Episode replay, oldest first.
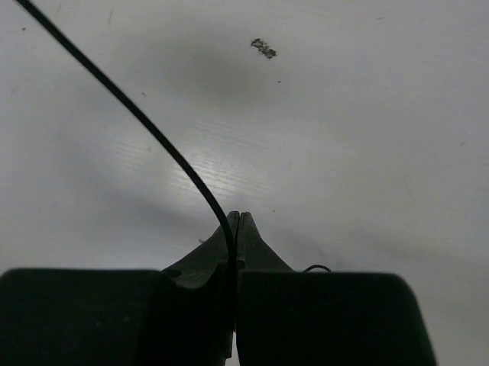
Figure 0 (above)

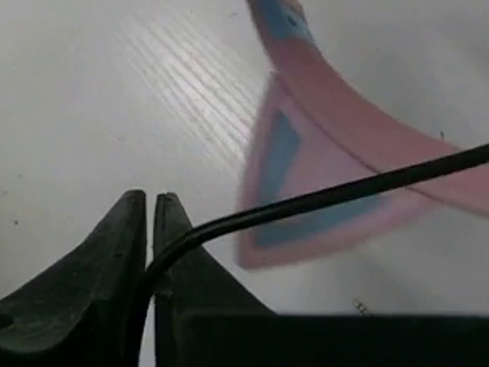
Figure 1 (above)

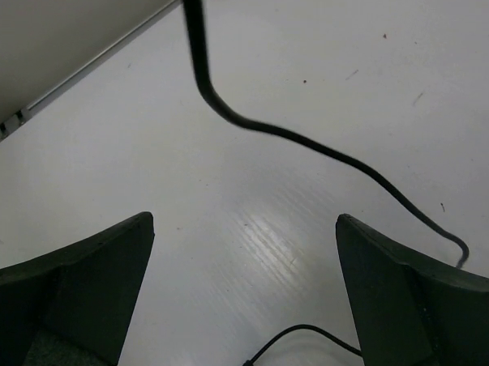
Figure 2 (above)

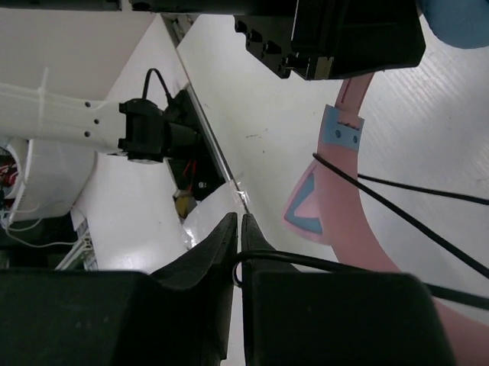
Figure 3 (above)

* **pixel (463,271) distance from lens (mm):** 277
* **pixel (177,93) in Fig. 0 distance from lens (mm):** 304
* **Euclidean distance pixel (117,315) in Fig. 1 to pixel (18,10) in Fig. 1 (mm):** 419
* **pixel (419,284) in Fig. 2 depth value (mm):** 72
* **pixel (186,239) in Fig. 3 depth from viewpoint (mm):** 535
